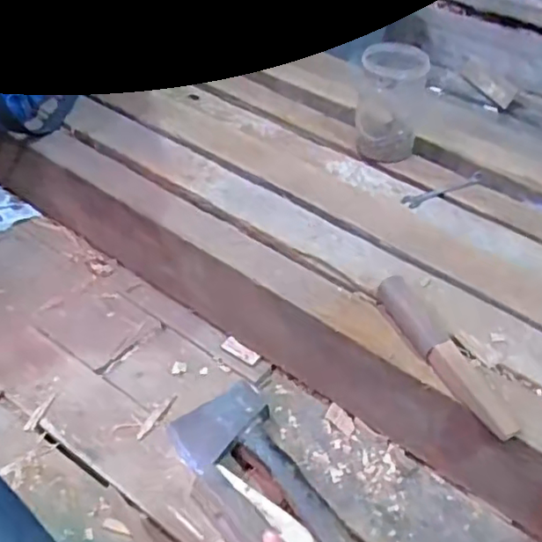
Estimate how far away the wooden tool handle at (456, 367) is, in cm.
62.5
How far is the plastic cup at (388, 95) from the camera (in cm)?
90.4
